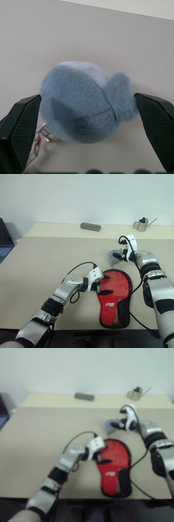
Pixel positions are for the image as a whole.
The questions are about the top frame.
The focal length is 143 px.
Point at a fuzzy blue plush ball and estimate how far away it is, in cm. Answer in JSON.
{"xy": [82, 104], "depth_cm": 10.0}
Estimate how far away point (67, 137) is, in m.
0.108
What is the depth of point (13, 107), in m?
0.075
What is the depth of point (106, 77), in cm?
10.8
